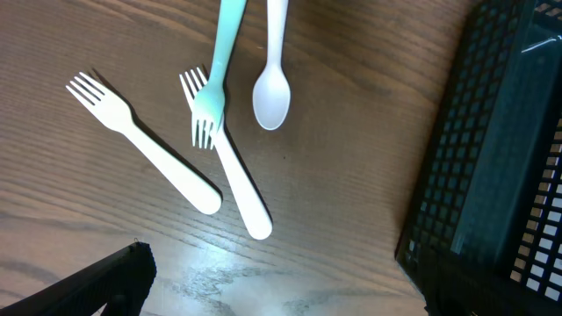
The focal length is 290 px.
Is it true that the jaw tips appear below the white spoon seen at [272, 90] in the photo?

Yes.

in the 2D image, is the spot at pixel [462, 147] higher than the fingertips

Yes.

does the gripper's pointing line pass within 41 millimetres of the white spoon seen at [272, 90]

Yes.

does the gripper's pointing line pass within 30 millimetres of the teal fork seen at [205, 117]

No.

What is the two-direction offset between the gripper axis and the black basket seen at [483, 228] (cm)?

19.6 centimetres right, then 11.1 centimetres down.

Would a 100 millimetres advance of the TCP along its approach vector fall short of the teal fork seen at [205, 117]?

Yes.

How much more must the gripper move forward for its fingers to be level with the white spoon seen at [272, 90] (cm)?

About 18.1 centimetres.

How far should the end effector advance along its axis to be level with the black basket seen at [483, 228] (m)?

About 0.147 metres.

